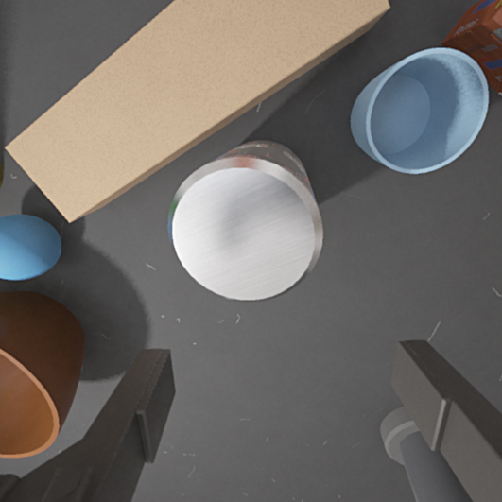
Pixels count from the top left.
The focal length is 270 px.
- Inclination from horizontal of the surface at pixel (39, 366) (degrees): 81
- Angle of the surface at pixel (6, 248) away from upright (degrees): 54
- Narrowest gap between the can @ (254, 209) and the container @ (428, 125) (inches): 1.5
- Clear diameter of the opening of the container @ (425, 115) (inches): 2.2
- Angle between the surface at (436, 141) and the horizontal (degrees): 87
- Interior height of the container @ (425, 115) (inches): 2.0
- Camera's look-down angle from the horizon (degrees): 63
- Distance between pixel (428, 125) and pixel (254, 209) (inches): 6.1
